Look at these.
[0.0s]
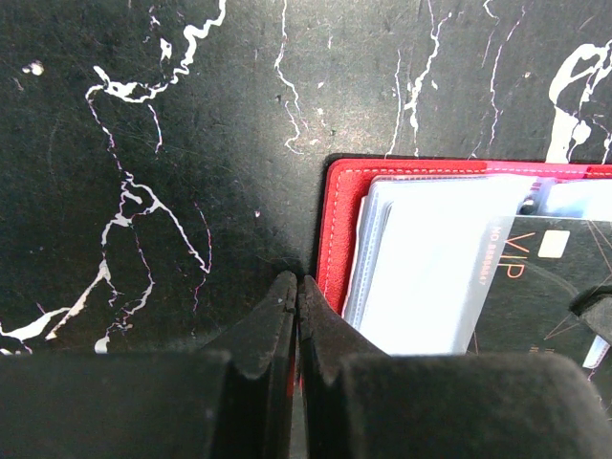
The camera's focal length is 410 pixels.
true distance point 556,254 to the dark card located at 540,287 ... 1.4 centimetres
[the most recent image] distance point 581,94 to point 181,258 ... 14.8 centimetres
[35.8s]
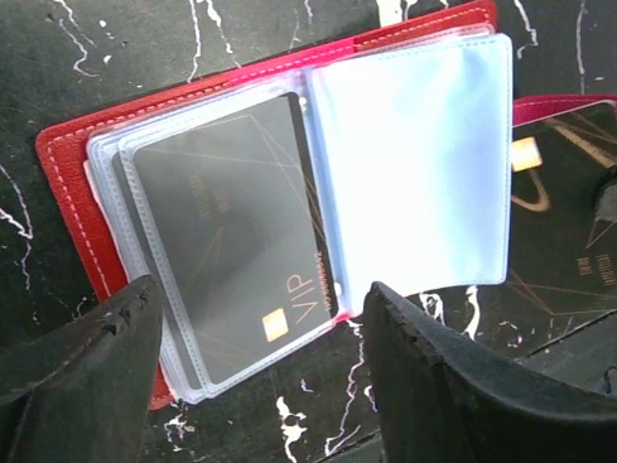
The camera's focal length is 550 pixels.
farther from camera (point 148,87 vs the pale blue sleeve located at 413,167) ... The pale blue sleeve located at 413,167
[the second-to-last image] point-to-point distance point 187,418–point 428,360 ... 1.9 centimetres
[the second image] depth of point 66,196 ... 14.9 centimetres
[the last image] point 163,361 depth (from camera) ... 17.4 centimetres
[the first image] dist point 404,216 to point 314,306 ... 4.3 centimetres
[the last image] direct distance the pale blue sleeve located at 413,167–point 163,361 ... 10.7 centimetres
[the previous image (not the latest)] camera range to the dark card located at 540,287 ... 15.7 centimetres
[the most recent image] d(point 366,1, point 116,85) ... 8.4 centimetres
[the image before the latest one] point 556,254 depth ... 15.0 centimetres
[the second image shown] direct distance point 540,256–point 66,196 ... 15.9 centimetres
